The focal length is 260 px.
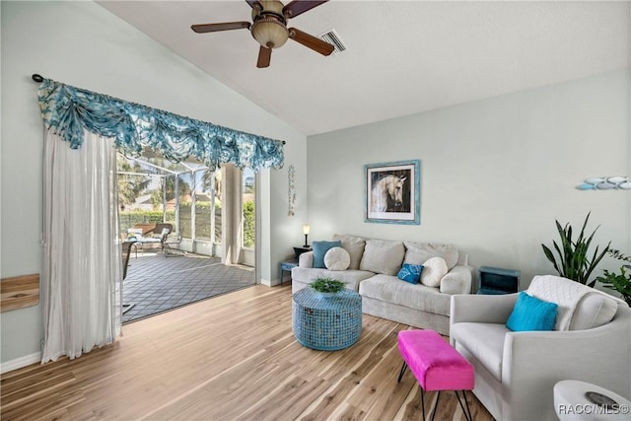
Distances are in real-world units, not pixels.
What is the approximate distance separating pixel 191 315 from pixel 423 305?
2845mm

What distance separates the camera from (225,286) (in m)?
4.51

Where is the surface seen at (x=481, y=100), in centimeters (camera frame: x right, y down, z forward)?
(214, -142, 338)

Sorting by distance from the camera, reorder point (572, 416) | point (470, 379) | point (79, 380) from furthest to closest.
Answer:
point (79, 380), point (470, 379), point (572, 416)

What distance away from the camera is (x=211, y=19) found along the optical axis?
2688mm

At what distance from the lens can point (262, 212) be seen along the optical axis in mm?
4684

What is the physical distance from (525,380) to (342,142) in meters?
3.92

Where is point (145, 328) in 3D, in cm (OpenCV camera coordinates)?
(-195, 136, 301)

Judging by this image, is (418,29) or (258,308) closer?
(418,29)

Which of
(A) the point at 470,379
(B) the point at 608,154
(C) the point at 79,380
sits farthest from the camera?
(B) the point at 608,154

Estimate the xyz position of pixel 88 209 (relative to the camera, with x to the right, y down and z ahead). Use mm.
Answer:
(-2208, -10, 2549)

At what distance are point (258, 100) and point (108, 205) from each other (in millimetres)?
2486

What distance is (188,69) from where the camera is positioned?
11.2 feet

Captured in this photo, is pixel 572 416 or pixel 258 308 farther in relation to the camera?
pixel 258 308

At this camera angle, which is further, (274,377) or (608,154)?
(608,154)

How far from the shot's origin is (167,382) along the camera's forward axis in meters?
2.11

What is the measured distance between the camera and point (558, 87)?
2.93m

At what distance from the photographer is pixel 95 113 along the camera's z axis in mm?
2521

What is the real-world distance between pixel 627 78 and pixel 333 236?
3875 mm

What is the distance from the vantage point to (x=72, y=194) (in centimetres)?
245

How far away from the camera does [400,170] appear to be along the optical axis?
13.3 feet

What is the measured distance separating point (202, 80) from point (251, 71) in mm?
726

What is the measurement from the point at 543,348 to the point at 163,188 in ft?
29.5
